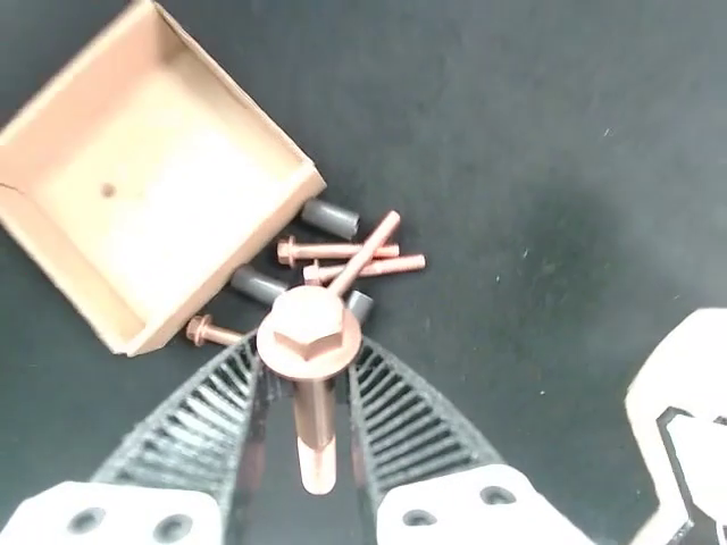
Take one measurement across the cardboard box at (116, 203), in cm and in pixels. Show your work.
Physical size ≈ 16.6 cm
Edge pixels: (46, 272), (237, 86)
Apparent size = √((237 - 46)² + (272 - 86)²) = 267 px
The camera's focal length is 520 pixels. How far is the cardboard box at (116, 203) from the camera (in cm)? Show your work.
Depth = focal length × physical size / apparent size = 520 × 16.6 / 267 = 32.3 cm
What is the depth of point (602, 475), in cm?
30.0
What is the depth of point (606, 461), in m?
0.30
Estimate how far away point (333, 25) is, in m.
0.35
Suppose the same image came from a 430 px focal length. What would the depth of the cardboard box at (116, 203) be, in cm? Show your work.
Depth = focal length × physical size / apparent size = 430 × 16.6 / 267 = 26.7 cm
